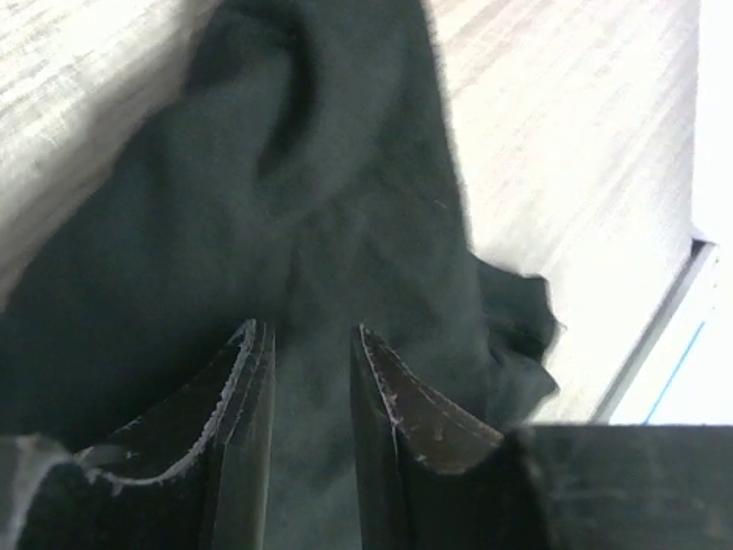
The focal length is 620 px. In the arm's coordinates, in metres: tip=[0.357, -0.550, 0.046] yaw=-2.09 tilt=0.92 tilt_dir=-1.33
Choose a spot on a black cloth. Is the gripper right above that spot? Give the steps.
Black cloth: at (288, 197)
Spot straight below the gripper: (287, 322)
Gap right in the image ≈ -0.003 m
Gap up in the image ≈ 0.033 m
Image right, in the arm's axes = (cos(yaw), sin(yaw)) = (cos(-2.09), sin(-2.09)) = (-0.496, -0.868)
Image up, in the arm's axes = (-sin(yaw), cos(yaw)) = (0.868, -0.496)
Move = gap right × image right + gap up × image up = -0.003 × (-0.496, -0.868) + 0.033 × (0.868, -0.496) = (0.030, -0.014) m
Goal = tip + move = (0.357, -0.550) + (0.030, -0.014) = (0.387, -0.564) m
Length of the move = √(0.030² + (-0.014)²) = 0.033 m
Lined up (within 0.02 m)? 0.033 ≥ 0.02, so no
